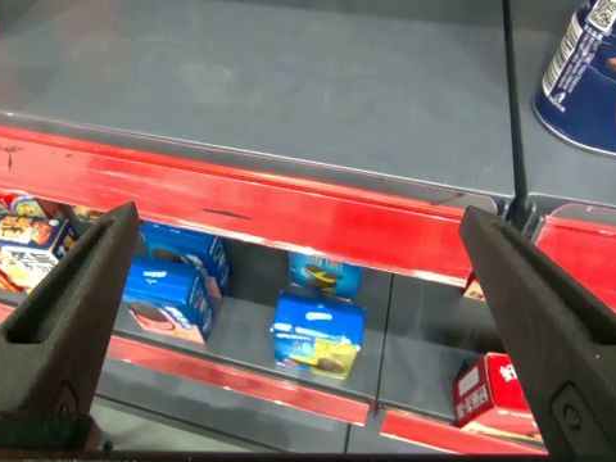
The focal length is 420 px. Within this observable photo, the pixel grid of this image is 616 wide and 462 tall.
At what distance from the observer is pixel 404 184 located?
211mm

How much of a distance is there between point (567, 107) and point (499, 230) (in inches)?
5.50

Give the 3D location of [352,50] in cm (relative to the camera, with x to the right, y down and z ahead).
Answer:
(2.7, -11.4, 26.7)

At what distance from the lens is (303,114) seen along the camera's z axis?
23.5 cm

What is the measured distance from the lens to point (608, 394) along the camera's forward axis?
0.238 ft

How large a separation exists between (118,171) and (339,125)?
0.126 meters

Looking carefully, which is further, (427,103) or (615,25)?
(427,103)

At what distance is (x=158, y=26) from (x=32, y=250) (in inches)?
14.18

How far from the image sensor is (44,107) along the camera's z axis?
0.239 metres

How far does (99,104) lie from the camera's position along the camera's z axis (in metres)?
0.241

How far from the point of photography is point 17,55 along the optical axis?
0.877ft

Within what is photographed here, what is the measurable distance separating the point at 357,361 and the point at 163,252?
29.7 centimetres

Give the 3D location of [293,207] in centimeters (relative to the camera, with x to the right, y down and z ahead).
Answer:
(-0.8, -1.3, 22.1)

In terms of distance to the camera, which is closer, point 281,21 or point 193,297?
point 281,21

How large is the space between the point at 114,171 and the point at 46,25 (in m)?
0.151

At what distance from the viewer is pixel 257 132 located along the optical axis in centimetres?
22.8

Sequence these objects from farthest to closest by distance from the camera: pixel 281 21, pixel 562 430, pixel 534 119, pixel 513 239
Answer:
pixel 281 21 → pixel 534 119 → pixel 513 239 → pixel 562 430

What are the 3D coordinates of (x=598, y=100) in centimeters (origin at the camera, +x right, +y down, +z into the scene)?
(13.3, -6.0, 20.3)

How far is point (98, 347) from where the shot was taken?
8.8 centimetres

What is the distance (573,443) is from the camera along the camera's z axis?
8.2cm

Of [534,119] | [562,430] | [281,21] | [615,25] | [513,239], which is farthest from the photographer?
[281,21]

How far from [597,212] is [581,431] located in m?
0.152

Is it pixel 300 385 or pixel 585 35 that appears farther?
pixel 300 385
